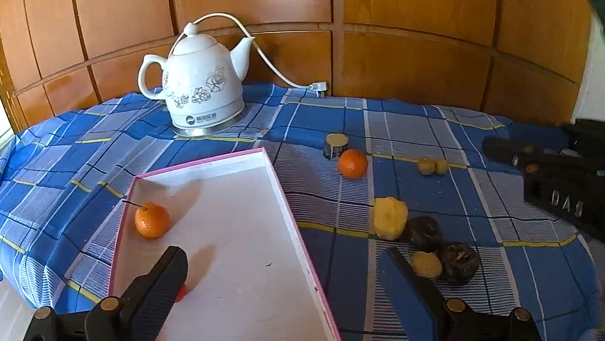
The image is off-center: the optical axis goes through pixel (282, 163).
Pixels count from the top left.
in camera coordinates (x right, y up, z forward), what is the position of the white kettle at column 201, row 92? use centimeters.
(-13.4, 13.9, 41.0)

